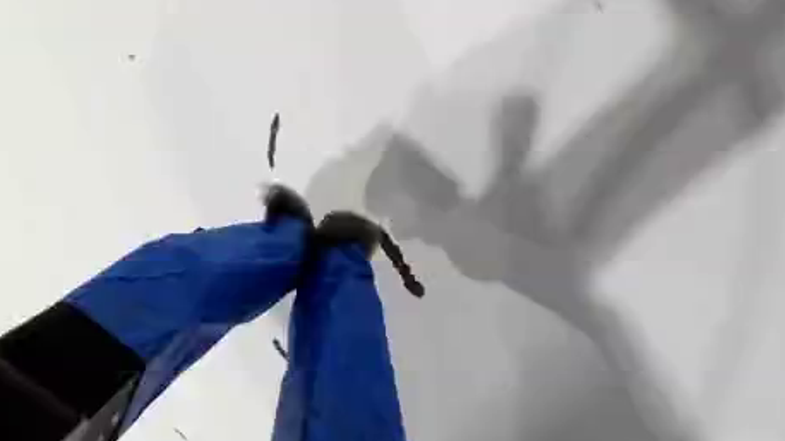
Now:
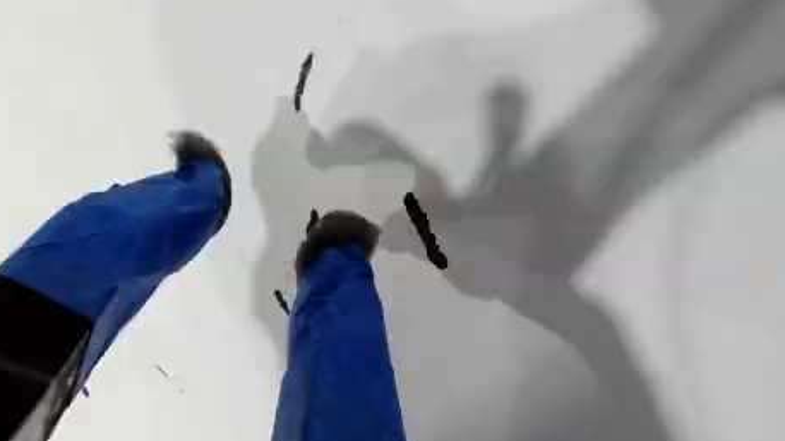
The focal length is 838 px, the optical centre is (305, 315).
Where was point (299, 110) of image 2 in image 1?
[273, 168]
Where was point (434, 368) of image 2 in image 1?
[432, 393]
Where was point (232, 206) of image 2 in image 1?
hidden
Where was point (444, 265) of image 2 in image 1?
[422, 292]
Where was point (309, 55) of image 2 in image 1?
[275, 116]
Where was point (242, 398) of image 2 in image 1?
out of view
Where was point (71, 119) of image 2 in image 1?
[79, 206]
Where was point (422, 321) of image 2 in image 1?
[414, 349]
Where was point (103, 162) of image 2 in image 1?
[111, 241]
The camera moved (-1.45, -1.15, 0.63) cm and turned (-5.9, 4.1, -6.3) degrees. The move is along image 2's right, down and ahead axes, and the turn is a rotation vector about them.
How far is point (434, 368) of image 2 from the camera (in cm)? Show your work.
Match in image 1: (432, 393)
Lens distortion: small
Corrected for the turn = (432, 393) rotated by (5.9, -4.1, 6.3) degrees = (366, 316)
Parallax in x = 366 − 434 = -68 px
Pixels from centre = 366 − 305 = 61 px
Depth = (focal length × move right − pixels from centre × move ahead) ÷ parallax = (838 × (-1.45) − 61 × 0.63) ÷ (-68) = (-1215.1 − 38.43) ÷ (-68) = -1253.53 ÷ (-68) = 18.4 cm
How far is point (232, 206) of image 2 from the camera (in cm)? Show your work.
Match in image 1: hidden, so can't triangulate
Depth by eye ≈ 20.8 cm
